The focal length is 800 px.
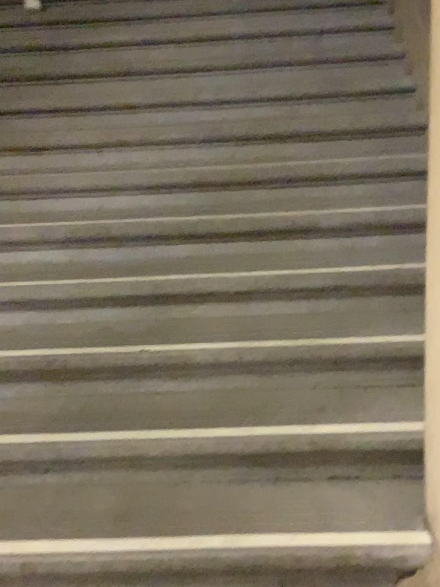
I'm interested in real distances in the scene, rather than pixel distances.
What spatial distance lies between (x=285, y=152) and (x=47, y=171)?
40.7 inches

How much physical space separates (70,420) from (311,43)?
2.74 m

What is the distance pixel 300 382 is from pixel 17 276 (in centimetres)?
114

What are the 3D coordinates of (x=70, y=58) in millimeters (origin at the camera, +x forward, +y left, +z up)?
(4376, 814, 1278)

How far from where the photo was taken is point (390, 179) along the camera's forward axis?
328 centimetres

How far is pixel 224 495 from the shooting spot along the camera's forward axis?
214 centimetres

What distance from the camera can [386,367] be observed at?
2479 millimetres

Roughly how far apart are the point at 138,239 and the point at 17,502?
3.94ft

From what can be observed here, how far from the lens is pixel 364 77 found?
13.2ft

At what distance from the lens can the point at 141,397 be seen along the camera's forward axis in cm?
245

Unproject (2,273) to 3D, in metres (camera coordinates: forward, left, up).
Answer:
(2.95, 0.80, 0.07)

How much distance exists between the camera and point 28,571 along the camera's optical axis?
203 cm

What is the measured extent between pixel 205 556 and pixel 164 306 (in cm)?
100

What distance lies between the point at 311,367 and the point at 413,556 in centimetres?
70

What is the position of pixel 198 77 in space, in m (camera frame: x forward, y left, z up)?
(4.09, 0.11, 1.10)

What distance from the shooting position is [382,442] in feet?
7.19

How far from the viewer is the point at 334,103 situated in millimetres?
3838

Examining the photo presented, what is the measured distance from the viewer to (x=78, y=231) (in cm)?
311
